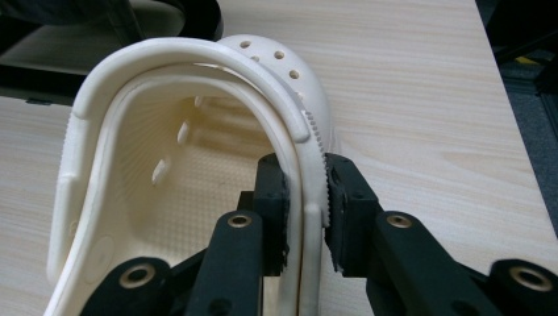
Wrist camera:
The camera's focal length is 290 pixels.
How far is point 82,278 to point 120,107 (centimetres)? 6.2 cm.
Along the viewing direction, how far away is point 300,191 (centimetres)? 9.1 cm.
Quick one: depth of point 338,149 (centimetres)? 20.8 cm.
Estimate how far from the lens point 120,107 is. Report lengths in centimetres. 10.5 cm.
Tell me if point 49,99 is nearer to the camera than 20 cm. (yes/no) No.
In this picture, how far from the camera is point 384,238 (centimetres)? 6.5 cm.
